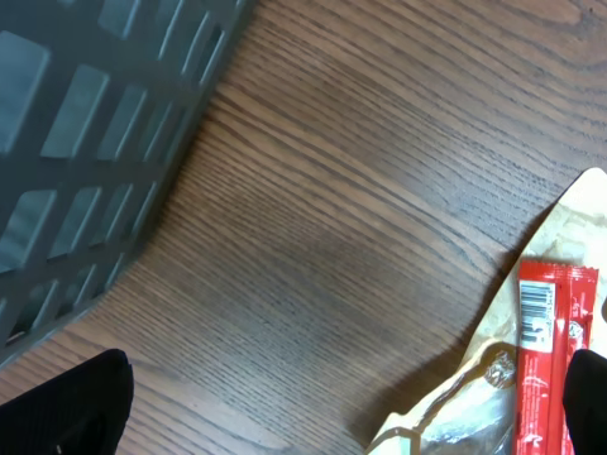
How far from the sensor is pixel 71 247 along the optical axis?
0.512ft

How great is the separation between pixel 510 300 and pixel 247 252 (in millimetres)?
144

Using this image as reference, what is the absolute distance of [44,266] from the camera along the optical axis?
0.14 metres

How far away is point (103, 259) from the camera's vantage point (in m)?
0.19

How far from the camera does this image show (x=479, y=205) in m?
0.21

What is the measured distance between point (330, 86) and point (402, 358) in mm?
155

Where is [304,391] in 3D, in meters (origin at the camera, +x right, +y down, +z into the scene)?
(0.001, 0.095, 0.238)

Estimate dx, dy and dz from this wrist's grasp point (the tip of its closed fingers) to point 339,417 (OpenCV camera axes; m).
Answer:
(0.013, 0.076, 0.141)

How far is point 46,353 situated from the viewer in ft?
0.87

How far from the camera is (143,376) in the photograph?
10.02 inches

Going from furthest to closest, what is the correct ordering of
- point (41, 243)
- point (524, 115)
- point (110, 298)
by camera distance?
1. point (110, 298)
2. point (524, 115)
3. point (41, 243)

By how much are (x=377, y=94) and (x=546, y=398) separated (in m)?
0.17

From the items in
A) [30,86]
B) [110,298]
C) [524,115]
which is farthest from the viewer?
[110,298]

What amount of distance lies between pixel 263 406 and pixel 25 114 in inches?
7.79

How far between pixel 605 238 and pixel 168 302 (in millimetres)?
239

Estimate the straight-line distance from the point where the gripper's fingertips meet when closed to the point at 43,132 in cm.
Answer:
9.6

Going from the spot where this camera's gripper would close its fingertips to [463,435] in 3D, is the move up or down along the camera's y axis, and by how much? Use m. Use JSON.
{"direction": "down", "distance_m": 0.074}

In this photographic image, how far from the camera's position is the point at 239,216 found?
235 mm

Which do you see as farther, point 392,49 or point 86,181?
point 392,49

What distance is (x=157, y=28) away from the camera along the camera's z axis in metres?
0.14

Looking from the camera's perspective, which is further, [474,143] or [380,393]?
[380,393]

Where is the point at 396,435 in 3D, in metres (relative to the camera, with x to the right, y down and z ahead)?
(0.049, 0.109, 0.210)

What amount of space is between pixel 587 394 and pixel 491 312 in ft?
0.46

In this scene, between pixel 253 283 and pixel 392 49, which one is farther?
pixel 253 283

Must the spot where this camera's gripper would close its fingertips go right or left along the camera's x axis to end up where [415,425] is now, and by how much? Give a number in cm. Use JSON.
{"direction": "right", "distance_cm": 5.1}

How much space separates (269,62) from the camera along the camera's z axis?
225mm

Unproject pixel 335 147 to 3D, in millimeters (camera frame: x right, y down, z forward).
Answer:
(18, -44, 222)
